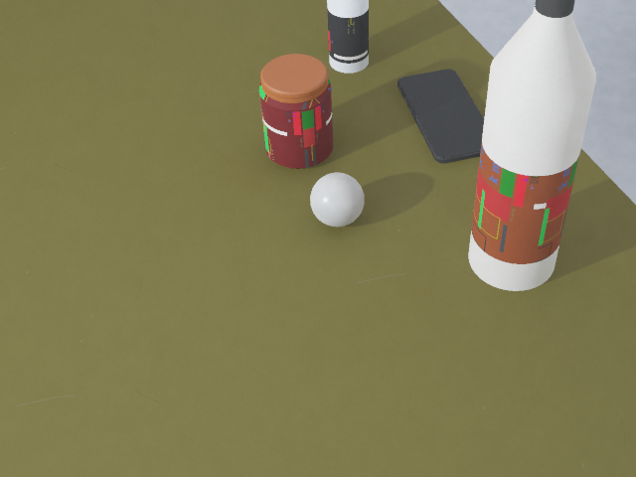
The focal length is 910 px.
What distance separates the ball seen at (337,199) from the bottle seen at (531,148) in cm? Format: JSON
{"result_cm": 23}
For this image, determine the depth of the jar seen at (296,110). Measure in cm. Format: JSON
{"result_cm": 96}
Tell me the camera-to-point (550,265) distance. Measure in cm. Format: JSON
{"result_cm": 89}
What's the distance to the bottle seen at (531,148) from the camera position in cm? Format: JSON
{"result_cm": 76}
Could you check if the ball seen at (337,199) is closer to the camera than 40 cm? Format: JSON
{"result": false}
